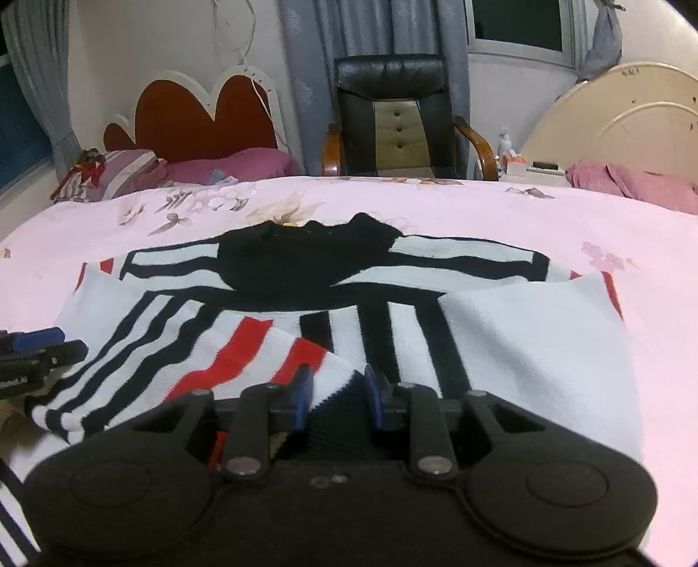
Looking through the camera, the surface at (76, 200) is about 1144 mm away.
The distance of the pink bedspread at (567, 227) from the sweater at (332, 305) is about 219 mm.
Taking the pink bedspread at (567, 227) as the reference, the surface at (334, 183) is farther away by 107 mm.
